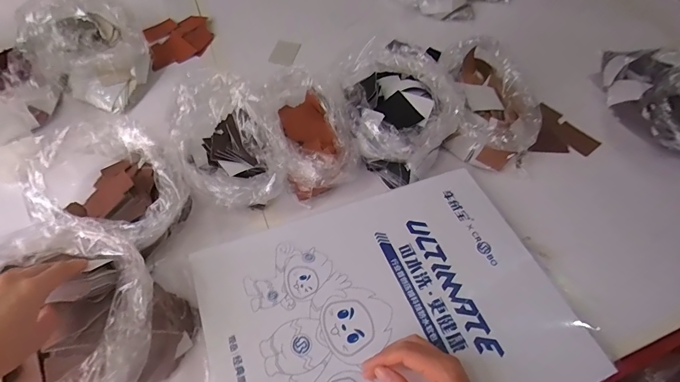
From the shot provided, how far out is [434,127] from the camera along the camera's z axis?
526 millimetres

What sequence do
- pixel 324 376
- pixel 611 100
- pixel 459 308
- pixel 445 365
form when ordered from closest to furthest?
pixel 445 365
pixel 324 376
pixel 459 308
pixel 611 100

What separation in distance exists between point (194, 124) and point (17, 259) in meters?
0.281

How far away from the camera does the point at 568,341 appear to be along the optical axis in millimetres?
425

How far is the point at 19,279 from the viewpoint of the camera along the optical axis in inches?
12.99

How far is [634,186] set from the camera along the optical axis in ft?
1.976

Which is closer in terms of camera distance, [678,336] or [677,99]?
[678,336]

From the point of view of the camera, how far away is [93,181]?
560 mm

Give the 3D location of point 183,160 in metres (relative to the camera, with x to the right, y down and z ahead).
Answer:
(-0.218, -0.043, 0.526)

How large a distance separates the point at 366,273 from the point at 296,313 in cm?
9.7

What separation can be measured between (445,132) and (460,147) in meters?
0.073

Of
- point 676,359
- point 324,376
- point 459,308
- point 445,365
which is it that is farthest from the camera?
point 676,359

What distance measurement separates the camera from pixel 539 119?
0.574 m

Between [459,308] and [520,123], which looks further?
[520,123]

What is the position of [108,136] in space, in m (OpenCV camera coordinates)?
(-0.317, -0.074, 0.517)

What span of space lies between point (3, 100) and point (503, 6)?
96.4cm

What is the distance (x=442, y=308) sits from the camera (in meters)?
0.448

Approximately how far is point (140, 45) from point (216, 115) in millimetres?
200

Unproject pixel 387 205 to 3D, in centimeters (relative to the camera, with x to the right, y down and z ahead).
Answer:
(6.6, 2.0, 52.9)

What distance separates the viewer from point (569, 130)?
0.636 meters

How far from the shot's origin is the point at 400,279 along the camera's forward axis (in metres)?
0.468

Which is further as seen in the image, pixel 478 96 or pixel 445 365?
pixel 478 96

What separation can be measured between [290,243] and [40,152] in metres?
0.337
